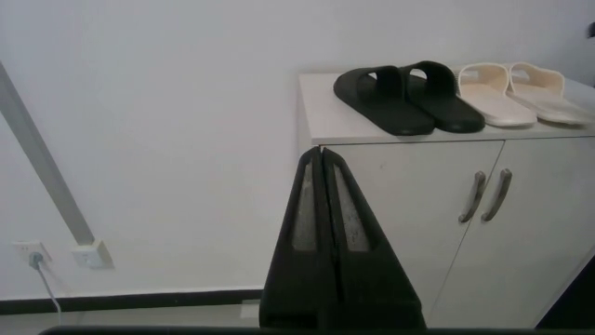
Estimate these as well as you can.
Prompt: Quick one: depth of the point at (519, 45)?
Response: 553 mm

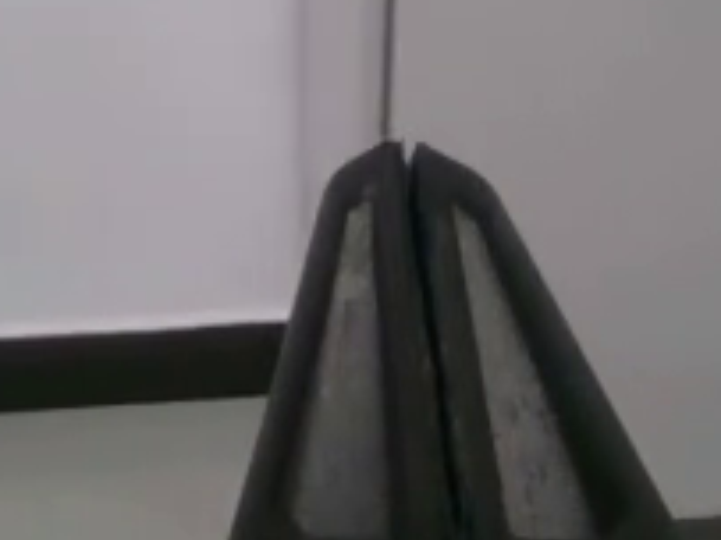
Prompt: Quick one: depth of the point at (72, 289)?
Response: 743 mm

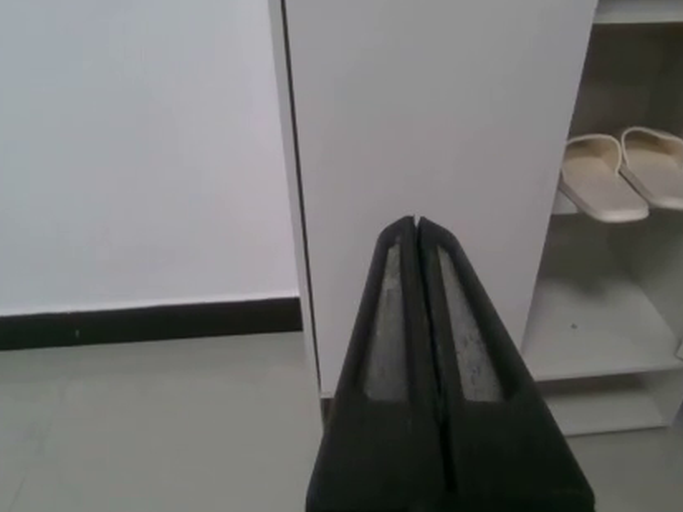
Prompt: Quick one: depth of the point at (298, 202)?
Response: 434 mm

